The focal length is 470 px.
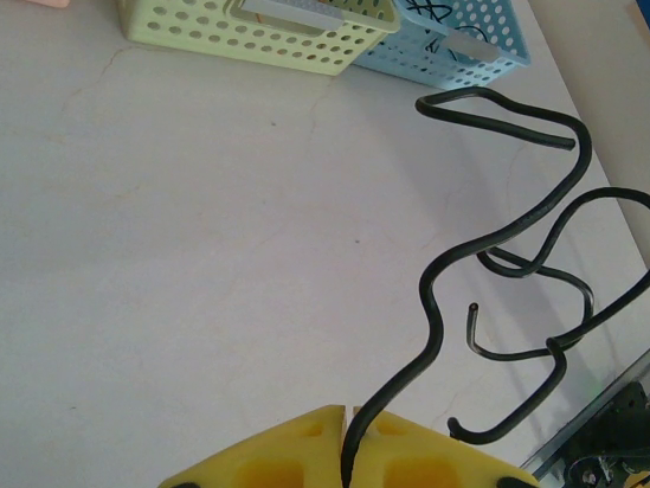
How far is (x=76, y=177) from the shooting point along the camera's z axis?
28.7cm

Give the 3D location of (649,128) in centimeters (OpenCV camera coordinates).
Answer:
(49.9, -17.8, 69.6)

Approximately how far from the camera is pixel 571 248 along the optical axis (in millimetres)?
589

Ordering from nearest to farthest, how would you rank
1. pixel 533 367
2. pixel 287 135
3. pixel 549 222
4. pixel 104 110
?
pixel 104 110 → pixel 287 135 → pixel 533 367 → pixel 549 222

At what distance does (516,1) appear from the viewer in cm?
75.8

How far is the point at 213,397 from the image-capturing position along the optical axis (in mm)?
287

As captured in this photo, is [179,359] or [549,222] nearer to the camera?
[179,359]

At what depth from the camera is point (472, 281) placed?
0.46 meters

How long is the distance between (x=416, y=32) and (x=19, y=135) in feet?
1.06

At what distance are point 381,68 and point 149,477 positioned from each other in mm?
409

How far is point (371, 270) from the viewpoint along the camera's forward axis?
39.1 centimetres

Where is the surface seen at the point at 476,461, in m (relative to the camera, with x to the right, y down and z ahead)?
(0.023, 0.032, 0.068)

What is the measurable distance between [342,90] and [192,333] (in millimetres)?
272

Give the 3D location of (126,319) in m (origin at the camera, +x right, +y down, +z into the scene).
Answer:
(-0.116, 0.044, 0.275)

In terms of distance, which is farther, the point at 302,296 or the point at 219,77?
the point at 219,77

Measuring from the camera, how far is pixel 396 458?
0.231 ft

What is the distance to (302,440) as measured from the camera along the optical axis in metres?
0.08

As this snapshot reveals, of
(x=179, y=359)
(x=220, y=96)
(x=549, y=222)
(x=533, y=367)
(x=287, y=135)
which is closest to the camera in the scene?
(x=179, y=359)

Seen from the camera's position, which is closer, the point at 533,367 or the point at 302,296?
the point at 302,296

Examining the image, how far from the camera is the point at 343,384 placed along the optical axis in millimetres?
339

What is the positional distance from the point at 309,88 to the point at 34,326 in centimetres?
28.8

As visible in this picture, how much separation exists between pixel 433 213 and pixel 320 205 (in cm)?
13.5

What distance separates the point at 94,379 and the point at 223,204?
141 mm
